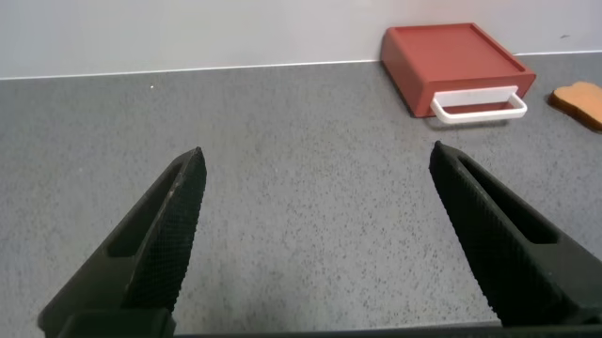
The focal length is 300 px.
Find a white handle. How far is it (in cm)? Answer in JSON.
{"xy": [500, 94], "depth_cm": 52.5}
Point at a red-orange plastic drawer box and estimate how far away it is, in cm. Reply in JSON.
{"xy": [456, 73], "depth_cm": 52.3}
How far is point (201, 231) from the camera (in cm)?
40.7
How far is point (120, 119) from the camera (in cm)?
57.1
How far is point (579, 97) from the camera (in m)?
0.550
